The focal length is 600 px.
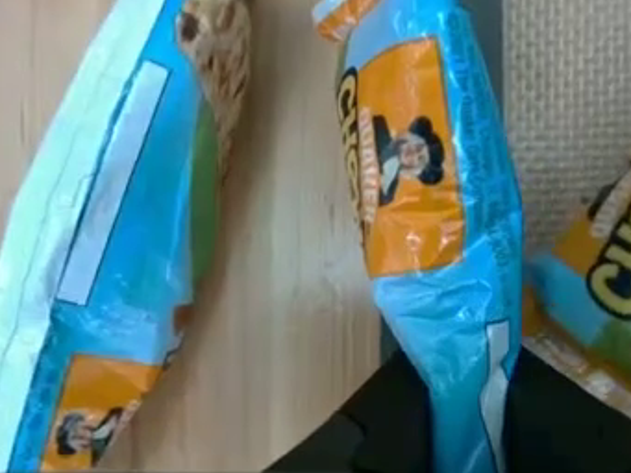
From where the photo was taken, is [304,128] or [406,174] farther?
[304,128]

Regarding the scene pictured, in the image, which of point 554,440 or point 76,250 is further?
point 76,250

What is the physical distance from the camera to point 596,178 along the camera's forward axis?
0.103m

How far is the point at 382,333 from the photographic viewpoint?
115 millimetres

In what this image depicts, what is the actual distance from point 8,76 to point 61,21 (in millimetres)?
19

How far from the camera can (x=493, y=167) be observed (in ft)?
0.261

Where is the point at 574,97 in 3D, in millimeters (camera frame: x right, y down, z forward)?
(48, -26, 105)

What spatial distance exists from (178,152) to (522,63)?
6.5 cm

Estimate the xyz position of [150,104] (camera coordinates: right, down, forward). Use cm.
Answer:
(-2.7, -2.2, 10.5)

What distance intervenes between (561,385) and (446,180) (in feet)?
0.106

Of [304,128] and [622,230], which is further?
[304,128]

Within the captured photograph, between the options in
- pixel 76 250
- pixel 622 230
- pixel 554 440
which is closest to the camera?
pixel 554 440

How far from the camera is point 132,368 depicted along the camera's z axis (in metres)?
0.121

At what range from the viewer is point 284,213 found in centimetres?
12.5

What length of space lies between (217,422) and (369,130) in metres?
0.074

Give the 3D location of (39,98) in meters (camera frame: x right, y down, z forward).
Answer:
(-0.061, -0.031, 0.148)

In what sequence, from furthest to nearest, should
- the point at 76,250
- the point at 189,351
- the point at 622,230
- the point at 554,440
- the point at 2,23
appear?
1. the point at 2,23
2. the point at 189,351
3. the point at 76,250
4. the point at 622,230
5. the point at 554,440

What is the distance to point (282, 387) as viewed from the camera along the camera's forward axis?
12.4 cm

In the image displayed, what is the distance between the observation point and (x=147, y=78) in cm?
10.4

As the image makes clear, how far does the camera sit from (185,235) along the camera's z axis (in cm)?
11.7

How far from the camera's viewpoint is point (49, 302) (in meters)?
0.111

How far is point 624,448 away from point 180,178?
0.084 meters
